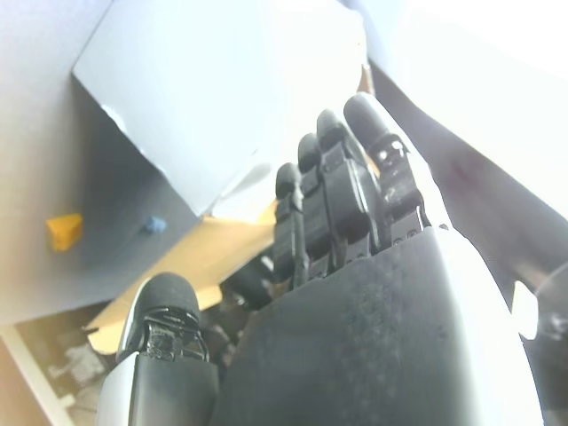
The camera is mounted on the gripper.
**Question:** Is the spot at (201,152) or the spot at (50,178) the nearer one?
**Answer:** The spot at (201,152)

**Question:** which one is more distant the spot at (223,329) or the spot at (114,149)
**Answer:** The spot at (223,329)

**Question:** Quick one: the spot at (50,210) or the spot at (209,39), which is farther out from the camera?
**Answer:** The spot at (50,210)

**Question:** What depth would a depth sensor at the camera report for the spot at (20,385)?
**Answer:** Roughly 50.8 centimetres

